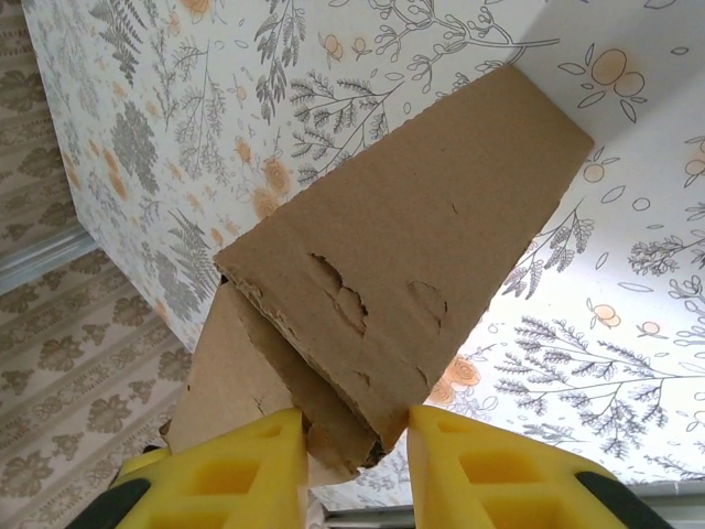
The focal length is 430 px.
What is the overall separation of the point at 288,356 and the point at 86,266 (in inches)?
36.31

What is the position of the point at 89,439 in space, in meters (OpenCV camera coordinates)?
(-0.450, 0.296, 0.719)

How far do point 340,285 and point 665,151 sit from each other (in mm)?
147

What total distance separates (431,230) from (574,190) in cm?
11.3

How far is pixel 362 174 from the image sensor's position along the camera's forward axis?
0.374 feet

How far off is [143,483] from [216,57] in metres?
0.311

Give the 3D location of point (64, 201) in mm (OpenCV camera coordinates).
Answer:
(-529, -114, 773)

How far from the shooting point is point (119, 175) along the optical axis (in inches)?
21.62

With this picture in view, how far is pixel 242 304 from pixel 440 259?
2.04 inches

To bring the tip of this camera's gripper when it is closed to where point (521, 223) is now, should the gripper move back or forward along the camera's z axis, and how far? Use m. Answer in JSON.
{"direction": "forward", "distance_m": 0.041}

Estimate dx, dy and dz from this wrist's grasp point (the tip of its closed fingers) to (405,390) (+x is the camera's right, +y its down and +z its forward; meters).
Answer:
(0.010, -0.008, 0.001)

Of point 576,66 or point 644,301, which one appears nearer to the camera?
point 576,66

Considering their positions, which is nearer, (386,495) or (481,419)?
(481,419)

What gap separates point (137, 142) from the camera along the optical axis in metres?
0.464

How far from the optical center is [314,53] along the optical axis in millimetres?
248

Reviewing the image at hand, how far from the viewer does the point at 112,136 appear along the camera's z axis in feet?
1.630

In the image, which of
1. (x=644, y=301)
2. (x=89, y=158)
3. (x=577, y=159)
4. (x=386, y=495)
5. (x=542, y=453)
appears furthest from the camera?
(x=89, y=158)

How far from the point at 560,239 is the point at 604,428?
126mm

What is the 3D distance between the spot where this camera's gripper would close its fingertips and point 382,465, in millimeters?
438

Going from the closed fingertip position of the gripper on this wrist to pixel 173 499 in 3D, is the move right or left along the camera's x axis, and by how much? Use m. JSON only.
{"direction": "left", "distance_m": 0.026}

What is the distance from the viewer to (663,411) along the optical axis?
22.2 cm

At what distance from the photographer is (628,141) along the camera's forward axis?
0.170m

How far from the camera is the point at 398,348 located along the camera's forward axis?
9.7cm

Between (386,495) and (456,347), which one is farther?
(386,495)

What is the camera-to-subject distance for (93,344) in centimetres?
78.9

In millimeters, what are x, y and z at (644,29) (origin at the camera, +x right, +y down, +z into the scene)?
(101, -82, 149)

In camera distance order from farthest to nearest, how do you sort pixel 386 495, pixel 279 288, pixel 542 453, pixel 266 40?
pixel 386 495, pixel 266 40, pixel 279 288, pixel 542 453
